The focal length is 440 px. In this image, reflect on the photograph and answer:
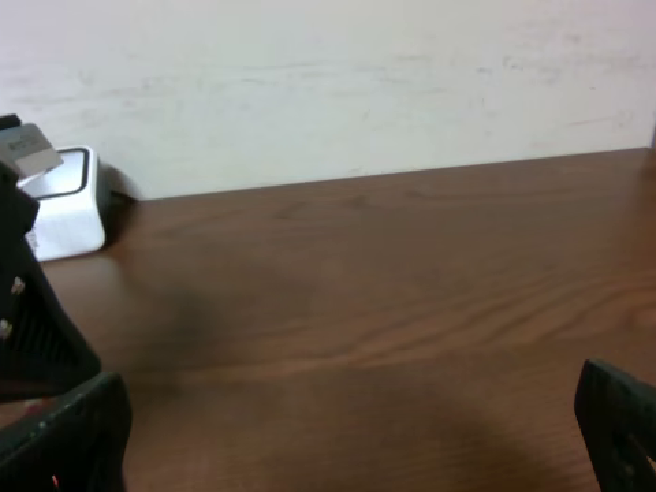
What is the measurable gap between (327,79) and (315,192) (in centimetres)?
13.7

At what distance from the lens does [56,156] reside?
22.6 cm

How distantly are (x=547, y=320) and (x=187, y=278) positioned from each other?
0.317 m

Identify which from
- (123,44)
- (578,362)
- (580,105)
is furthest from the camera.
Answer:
(580,105)

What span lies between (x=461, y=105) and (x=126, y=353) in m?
0.471

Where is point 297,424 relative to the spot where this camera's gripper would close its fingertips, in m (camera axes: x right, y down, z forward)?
(-0.022, 0.077, 0.183)

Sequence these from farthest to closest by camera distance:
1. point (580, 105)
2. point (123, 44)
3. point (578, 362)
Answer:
point (580, 105), point (123, 44), point (578, 362)

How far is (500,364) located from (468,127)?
1.213ft

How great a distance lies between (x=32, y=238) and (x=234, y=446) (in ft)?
1.113

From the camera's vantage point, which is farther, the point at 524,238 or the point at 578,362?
the point at 524,238

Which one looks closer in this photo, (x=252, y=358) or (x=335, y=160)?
(x=252, y=358)

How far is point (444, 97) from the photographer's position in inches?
21.88

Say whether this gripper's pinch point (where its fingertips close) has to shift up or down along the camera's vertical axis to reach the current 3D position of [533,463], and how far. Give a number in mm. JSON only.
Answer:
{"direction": "down", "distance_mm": 86}

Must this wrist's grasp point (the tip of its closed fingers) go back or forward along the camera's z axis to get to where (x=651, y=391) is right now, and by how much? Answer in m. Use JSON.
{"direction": "back", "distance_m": 0.021}

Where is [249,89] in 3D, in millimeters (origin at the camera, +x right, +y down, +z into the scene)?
(-94, -189, 538)

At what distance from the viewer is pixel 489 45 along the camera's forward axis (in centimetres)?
52.8

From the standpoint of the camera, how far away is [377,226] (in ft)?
1.575

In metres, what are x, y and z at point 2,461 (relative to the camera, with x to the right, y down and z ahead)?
(-0.046, 0.031, 0.064)

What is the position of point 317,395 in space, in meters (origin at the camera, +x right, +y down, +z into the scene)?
(-0.006, 0.099, 0.295)

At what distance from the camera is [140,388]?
1.038 feet

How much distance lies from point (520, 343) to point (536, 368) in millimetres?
24

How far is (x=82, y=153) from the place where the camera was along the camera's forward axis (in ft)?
1.683

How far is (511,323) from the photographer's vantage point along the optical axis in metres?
0.335

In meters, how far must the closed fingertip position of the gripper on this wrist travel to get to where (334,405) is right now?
0.204

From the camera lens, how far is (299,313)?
36.9 cm

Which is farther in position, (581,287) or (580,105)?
(580,105)

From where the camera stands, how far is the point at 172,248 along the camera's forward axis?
0.479 m
